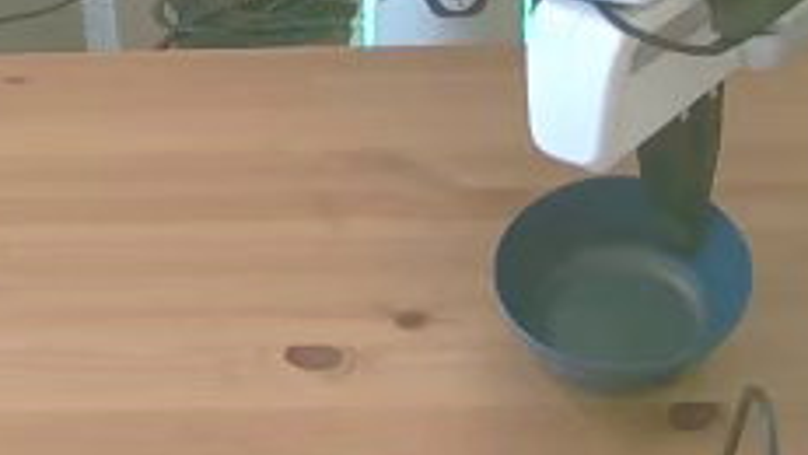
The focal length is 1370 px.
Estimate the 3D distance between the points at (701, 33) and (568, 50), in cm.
8.8
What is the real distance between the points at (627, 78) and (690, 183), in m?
0.110
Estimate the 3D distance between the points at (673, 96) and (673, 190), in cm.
7.1
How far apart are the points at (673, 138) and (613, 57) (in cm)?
10.6
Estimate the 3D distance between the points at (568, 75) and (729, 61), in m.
0.119
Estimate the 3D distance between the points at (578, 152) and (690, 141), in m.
0.100
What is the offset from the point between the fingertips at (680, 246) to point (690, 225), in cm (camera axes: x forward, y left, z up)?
-2.3, 0.2, 1.2
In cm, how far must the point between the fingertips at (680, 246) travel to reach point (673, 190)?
4.6
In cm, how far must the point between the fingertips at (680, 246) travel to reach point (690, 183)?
4.9
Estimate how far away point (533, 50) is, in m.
0.600
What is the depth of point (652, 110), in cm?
62.0
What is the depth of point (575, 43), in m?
0.584
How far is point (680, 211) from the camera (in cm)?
69.0
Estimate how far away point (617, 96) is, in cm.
59.5
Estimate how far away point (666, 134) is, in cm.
66.3
